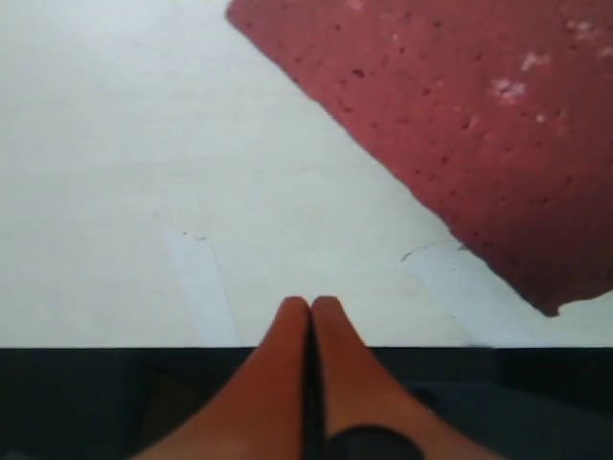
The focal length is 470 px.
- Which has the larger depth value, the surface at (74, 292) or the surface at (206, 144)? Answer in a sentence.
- That would be the surface at (74, 292).
